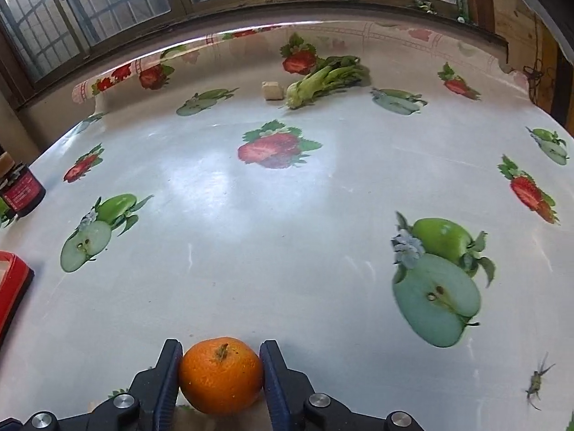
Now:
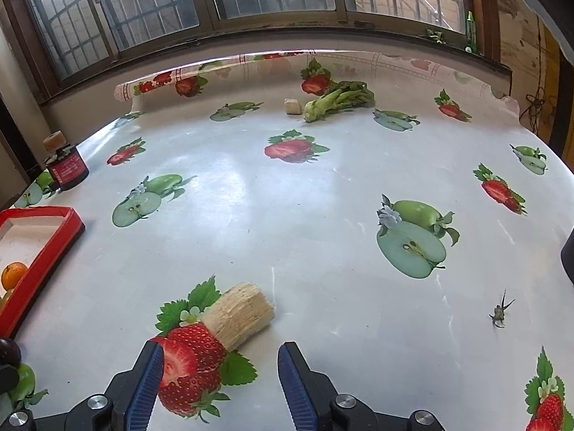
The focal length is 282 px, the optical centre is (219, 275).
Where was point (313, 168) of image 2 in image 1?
[301, 175]
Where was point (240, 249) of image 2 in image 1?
[202, 314]
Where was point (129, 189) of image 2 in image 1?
[80, 216]
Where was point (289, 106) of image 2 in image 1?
[268, 91]
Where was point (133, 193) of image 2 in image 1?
[84, 222]
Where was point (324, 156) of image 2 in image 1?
[315, 155]
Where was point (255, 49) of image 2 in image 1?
[228, 28]
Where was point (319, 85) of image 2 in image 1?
[303, 62]
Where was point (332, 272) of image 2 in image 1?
[329, 350]
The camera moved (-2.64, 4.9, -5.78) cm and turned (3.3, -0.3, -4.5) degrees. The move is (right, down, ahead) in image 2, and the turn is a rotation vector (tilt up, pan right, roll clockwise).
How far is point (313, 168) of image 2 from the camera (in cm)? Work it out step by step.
Match in image 1: (301, 175)
Lens distortion: too large to triangulate
Estimated depth ≈ 26.0 cm
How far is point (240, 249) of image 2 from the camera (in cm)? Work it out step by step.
Match in image 1: (202, 314)
Lens distortion: small
Corrected for the turn = (202, 314) rotated by (-3.3, 0.3, 4.5) degrees = (200, 329)
Parallax in y = 329 − 249 = 80 px
Pixels from centre = 329 − 275 = 54 px
Depth = (focal length × move down − pixels from centre × move ahead) / parallax = (282 × 4.9 − 54 × (-5.78)) / 80 = (1381.8 − (-312.12)) / 80 = 1693.92 / 80 = 21.2 cm
